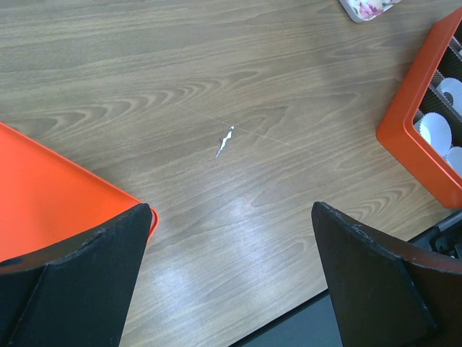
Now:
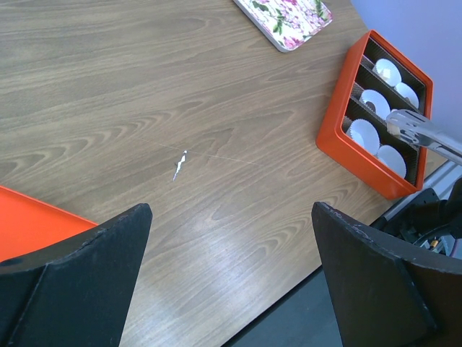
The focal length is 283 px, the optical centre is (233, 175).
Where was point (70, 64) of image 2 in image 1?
[119, 14]
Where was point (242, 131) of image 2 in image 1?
[297, 112]
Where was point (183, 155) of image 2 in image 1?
[230, 130]
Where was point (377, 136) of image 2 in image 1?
[450, 135]
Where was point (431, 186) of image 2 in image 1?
out of view
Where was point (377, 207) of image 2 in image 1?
[433, 215]
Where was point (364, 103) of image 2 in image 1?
[442, 93]
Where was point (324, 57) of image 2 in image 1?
[402, 32]
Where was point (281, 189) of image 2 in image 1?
[329, 181]
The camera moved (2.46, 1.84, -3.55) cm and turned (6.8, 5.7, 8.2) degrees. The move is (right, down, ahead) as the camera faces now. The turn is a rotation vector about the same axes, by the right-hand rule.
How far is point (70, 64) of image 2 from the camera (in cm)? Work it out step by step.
Match in image 1: (119, 14)
Lens distortion: small
With the camera's turn undone = (119, 14) rotated by (-6.8, -5.7, -8.2) degrees = (73, 68)
Disparity in y = 68 - 64 = 4 px, too small to triangulate
Estimated depth ≈ 37.0 cm
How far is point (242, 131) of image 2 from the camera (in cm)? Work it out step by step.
Match in image 1: (297, 112)
Lens distortion: small
With the camera's turn undone = (297, 112) rotated by (-6.8, -5.7, -8.2) degrees = (260, 141)
Disparity in x = 260 - 242 = 18 px
Pixels from centre = 260 - 233 = 27 px
Depth = (focal length · move right - pixels from centre · move ahead) / disparity = (283 · 2.46 - 27 · (-3.55)) / 18 = (696.18 - (-95.85)) / 18 = 792.03 / 18 = 44.0 cm
